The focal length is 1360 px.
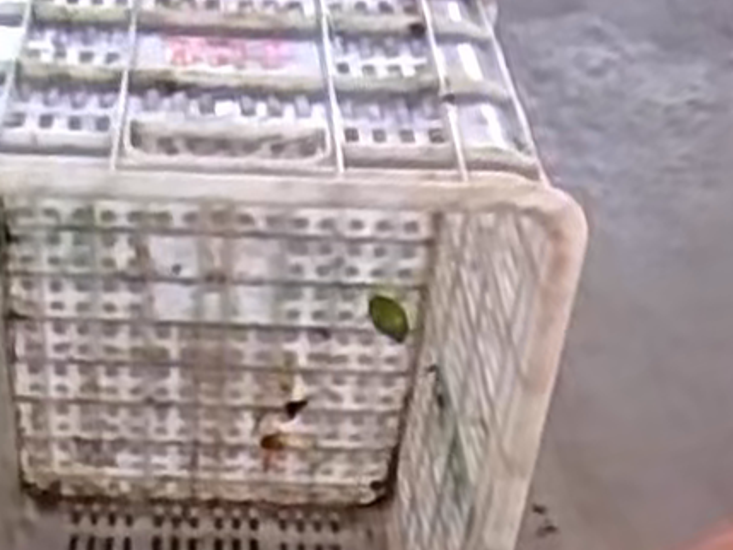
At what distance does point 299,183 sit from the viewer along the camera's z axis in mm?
655

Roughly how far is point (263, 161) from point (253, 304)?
357 mm

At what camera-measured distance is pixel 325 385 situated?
1057mm

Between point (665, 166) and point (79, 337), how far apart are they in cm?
84.0

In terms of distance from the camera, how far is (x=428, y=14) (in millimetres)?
824

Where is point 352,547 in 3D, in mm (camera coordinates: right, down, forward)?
(-12, 223, 1106)

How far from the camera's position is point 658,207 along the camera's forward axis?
1.561m

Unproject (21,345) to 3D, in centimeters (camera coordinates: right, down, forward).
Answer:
(-26.2, 5.3, 101.1)

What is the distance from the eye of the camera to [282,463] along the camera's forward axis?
110.7 centimetres

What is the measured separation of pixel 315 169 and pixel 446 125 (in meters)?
0.084

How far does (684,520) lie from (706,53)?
0.799m

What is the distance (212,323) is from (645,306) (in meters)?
0.541

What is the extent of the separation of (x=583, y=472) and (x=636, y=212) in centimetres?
44.3

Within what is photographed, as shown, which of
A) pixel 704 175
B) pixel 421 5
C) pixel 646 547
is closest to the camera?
pixel 421 5

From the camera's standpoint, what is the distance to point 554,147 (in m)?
1.605

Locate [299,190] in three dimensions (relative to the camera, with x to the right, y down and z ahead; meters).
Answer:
(-0.032, -0.040, 0.655)

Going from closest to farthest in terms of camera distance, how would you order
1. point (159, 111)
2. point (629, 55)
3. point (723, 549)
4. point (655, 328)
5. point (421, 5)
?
point (723, 549), point (159, 111), point (421, 5), point (655, 328), point (629, 55)

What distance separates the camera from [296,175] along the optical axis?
65.7cm

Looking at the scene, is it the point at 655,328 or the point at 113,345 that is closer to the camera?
the point at 113,345

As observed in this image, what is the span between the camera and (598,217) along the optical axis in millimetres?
1524

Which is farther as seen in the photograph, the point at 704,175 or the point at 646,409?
the point at 704,175

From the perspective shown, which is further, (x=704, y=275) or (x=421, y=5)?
(x=704, y=275)

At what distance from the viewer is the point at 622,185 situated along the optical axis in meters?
1.575
